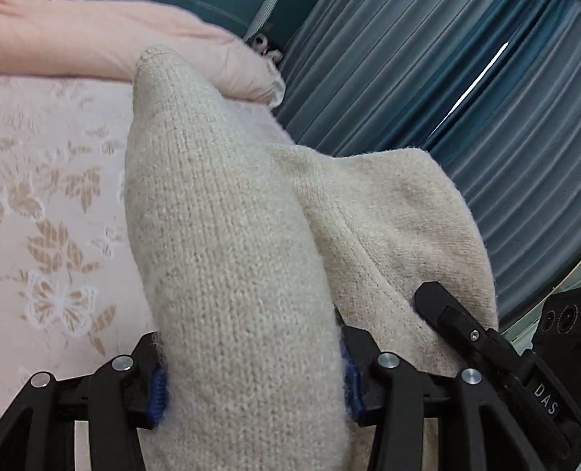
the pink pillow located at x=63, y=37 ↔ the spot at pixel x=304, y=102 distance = 1.62 metres
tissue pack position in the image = Can't see any tissue pack
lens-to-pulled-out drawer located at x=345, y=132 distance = Not visible
